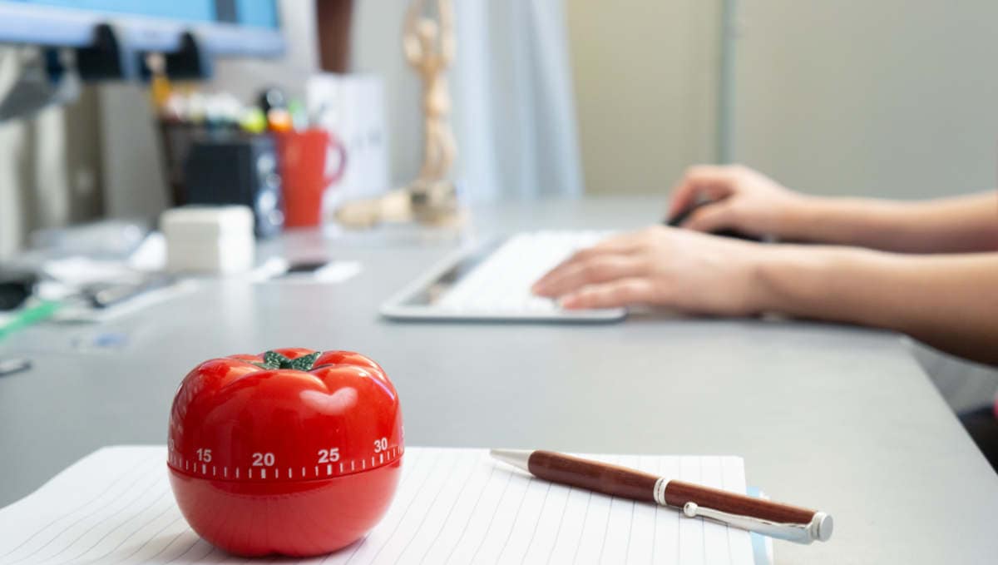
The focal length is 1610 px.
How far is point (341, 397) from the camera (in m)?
0.509
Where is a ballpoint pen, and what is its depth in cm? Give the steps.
Location: (674, 494)
Opposite edges: (491, 453), (829, 533)
Span in the image = √((829 − 491)² + (533 − 453)²) = 347 px
True span ≈ 11.8 cm
Distance = focal length × true span / span in the image = 1610 × 11.8 / 347 = 54.7 cm
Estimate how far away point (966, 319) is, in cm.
86.5
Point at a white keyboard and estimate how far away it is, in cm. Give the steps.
Location: (497, 281)
Opposite edges: (381, 308), (609, 234)
Span in the image = √((609 − 381)² + (308 − 234)²) = 240 px
True span ≈ 15.1 cm
Distance = focal length × true span / span in the image = 1610 × 15.1 / 240 = 101.3 cm
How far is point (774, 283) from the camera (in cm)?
90.9
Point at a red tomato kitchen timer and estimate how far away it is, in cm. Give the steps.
Location: (285, 450)
Opposite edges: (170, 466), (401, 434)
Span in the image = √((401 − 170)² + (466 − 434)²) = 233 px
True span ≈ 7.4 cm
Distance = focal length × true span / span in the image = 1610 × 7.4 / 233 = 51.1 cm
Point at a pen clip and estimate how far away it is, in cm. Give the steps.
Location: (768, 525)
Opposite edges: (683, 511), (830, 533)
Span in the image = √((830 − 683)² + (533 − 511)²) = 149 px
True span ≈ 4.7 cm
Distance = focal length × true span / span in the image = 1610 × 4.7 / 149 = 50.8 cm
